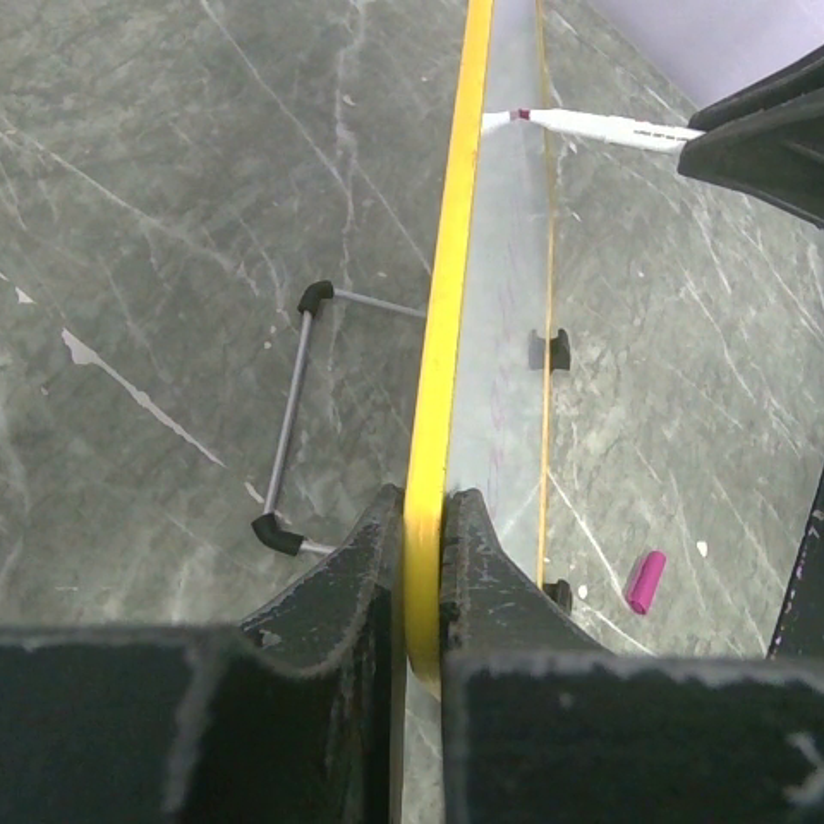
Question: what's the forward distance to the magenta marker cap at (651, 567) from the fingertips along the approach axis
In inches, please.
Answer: around 5.4 inches

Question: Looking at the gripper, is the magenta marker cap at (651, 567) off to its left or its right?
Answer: right

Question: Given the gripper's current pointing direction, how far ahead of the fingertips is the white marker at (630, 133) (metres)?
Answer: around 0.171 metres

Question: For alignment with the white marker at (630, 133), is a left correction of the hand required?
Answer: no

